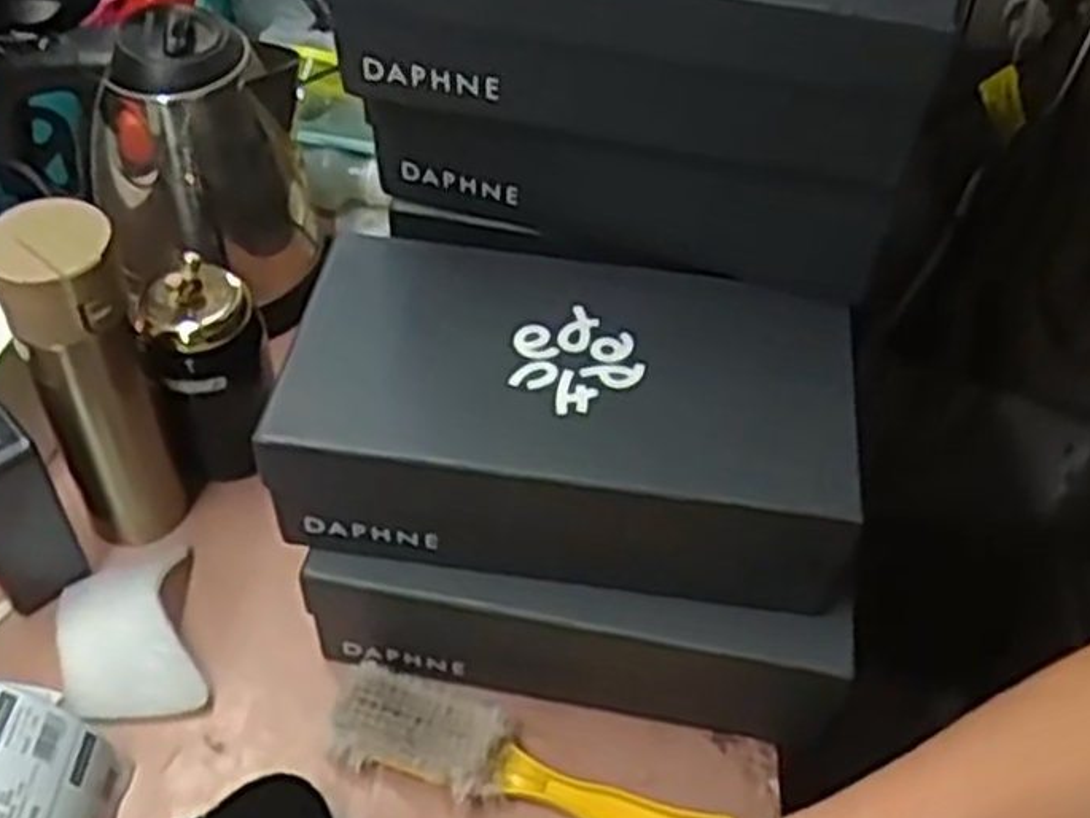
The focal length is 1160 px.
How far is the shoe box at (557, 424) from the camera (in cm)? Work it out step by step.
Endpoints: (261, 416), (861, 500)
Physical span ≈ 33.1 cm
Span in pixels = √((861 − 261)² + (500 − 416)²) = 606 px
Depth = focal length × physical span / span in pixels = 1160 × 33.1 / 606 = 63.4 cm
